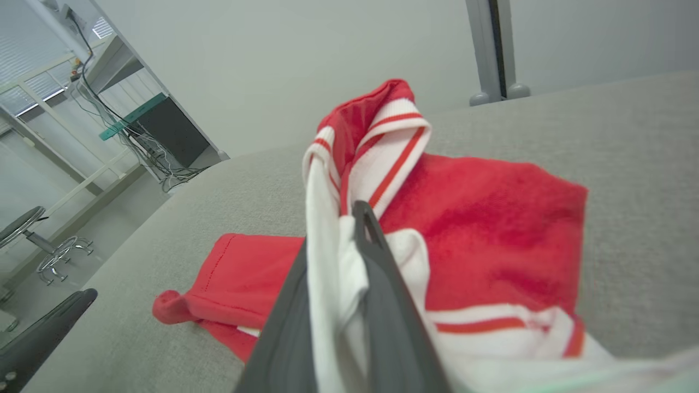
What depth would a depth sensor at the camera report for the spot at pixel (246, 287)? Tell me briefly. Answer: I'd say 20.7cm.
I'd like the distance from the camera to the spot at pixel (78, 273). Tell me briefly. Answer: About 157.3cm from the camera.
Measure how far the spot at pixel (409, 70) and the spot at pixel (137, 208) are from each other. Tell me briefly. Answer: About 225.9cm apart.
How far into the scene is the spot at pixel (189, 242), counting from the camera? Tell me briefly. Answer: I'd say 34.3cm.
